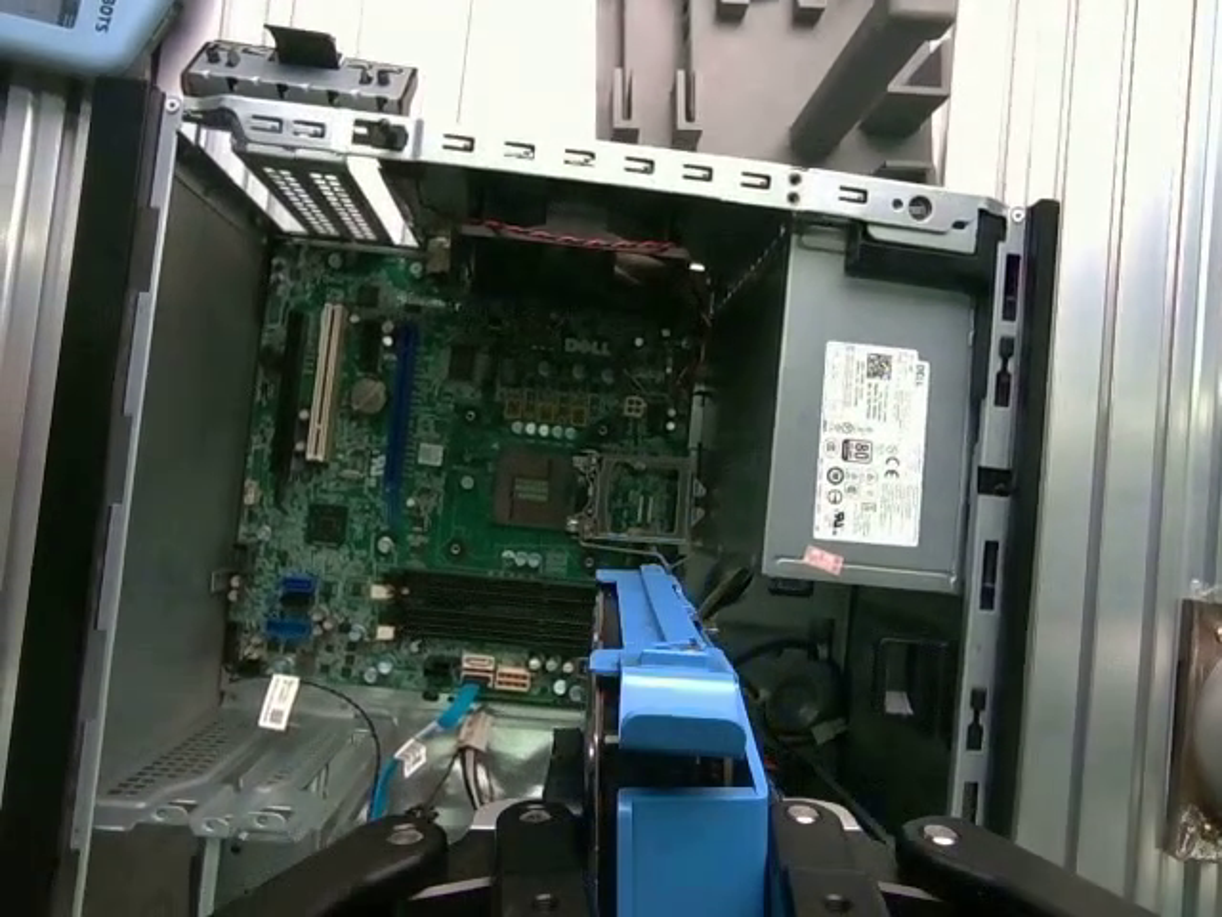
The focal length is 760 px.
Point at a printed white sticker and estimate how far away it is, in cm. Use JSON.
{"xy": [867, 444], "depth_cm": 29.4}
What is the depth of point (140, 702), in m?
0.324
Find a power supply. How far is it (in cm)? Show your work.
Position in the image: (871, 304)
Edges: (858, 583), (885, 284)
Size in pixels = √((885 − 858)² + (583 − 284)²) = 300 px
Actual size ≈ 11.8 cm
Distance = focal length × actual size / size in pixels = 760 × 11.8 / 300 = 29.9 cm
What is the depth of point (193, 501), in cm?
36.2
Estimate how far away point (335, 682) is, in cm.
41.3
